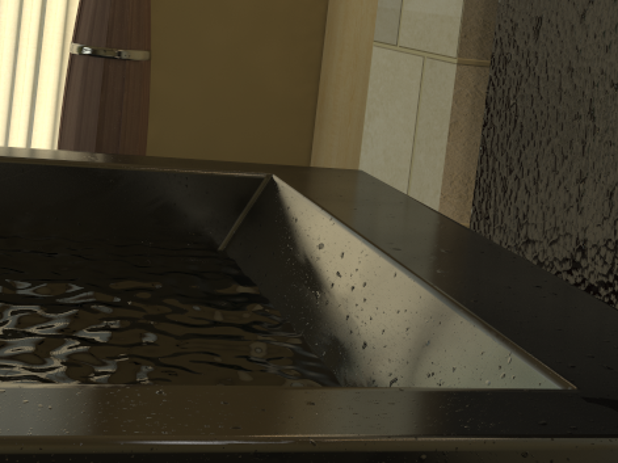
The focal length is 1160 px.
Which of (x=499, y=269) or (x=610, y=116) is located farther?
(x=610, y=116)

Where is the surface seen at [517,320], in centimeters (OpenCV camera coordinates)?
(19, 8, 105)

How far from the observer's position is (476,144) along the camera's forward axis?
2176mm

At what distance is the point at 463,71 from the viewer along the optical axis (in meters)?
2.13

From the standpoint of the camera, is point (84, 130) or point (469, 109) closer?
point (469, 109)

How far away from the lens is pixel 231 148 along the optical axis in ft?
13.0

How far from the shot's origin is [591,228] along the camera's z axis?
170 cm

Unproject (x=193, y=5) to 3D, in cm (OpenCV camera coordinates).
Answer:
(-38, -75, 381)

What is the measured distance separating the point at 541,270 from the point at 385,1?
1351 millimetres

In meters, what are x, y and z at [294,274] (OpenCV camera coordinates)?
(-0.02, 0.05, 1.43)

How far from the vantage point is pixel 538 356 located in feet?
3.11

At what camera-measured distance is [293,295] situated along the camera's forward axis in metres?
1.40

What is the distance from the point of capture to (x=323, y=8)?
155 inches

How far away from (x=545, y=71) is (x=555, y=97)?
6cm

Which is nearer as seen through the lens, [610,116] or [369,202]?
[369,202]

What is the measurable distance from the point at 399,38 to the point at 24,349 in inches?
56.1

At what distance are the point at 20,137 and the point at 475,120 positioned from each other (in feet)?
6.56

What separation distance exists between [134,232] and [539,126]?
67 centimetres

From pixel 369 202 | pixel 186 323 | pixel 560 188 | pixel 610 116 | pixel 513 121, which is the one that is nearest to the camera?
pixel 186 323

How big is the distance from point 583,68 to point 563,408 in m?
1.00

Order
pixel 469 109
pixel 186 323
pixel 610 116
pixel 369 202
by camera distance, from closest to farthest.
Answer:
pixel 186 323, pixel 369 202, pixel 610 116, pixel 469 109

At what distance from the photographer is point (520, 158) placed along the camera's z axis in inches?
75.4

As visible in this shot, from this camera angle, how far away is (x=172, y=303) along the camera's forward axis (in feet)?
4.56
